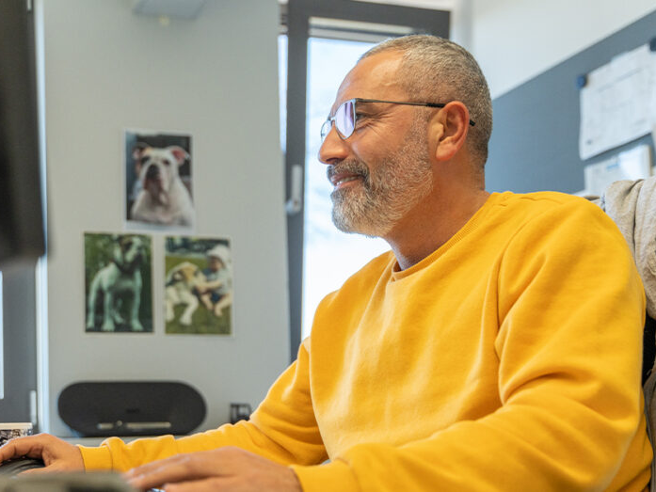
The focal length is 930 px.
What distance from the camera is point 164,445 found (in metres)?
1.48

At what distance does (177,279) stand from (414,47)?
1573 mm

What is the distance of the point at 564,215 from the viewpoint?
3.99 feet

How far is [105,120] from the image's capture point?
9.59 feet

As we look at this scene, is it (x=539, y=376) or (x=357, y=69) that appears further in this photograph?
(x=357, y=69)

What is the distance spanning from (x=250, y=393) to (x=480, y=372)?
184 centimetres

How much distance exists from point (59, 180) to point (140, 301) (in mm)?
441

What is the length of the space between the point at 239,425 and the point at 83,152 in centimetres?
153

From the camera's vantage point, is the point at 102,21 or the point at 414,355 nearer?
the point at 414,355

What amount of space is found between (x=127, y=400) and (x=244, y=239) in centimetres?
64

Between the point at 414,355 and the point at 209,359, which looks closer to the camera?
the point at 414,355

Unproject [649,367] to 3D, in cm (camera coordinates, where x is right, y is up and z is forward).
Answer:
(43, -16, 124)

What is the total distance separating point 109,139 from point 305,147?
0.78m

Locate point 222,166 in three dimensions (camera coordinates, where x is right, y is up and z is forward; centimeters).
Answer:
(-34, 26, 304)

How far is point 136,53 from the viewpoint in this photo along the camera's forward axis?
9.81ft

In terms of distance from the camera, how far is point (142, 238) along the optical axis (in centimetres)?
291

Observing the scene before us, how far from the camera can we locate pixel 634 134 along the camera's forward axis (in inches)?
108

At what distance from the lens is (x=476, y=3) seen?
3628 mm

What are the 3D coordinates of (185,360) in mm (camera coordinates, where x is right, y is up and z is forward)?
(-443, -358, 2914)

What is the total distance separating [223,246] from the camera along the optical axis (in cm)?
300

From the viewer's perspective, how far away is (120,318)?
2853 mm

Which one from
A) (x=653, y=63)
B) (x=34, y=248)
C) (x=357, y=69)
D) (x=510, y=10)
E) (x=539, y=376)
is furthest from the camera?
(x=510, y=10)

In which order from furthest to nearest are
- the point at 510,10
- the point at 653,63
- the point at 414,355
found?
the point at 510,10 → the point at 653,63 → the point at 414,355
